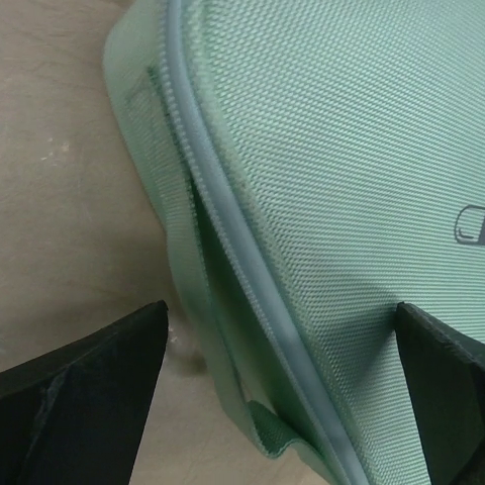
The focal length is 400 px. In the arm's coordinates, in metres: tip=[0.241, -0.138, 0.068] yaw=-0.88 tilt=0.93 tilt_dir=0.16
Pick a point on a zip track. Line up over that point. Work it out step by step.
Zip track: pixel (224, 212)
Going straight down, the gripper lands at: (279, 310)
Offset right in the image ≈ -0.032 m
Offset up in the image ≈ 0.037 m
Image right, in the arm's axes = (cos(yaw), sin(yaw)) = (cos(-0.88), sin(-0.88)) = (0.637, -0.771)
Image up, in the arm's axes = (-sin(yaw), cos(yaw)) = (0.771, 0.637)
Move = offset right × image right + offset up × image up = -0.032 × (0.637, -0.771) + 0.037 × (0.771, 0.637) = (0.008, 0.048) m
Goal = tip + move = (0.241, -0.138) + (0.008, 0.048) = (0.249, -0.090) m
Distance to move = √(0.008² + 0.048²) = 0.049 m
Lined up before moving (within 0.02 m)? 0.049 ≥ 0.02, so no
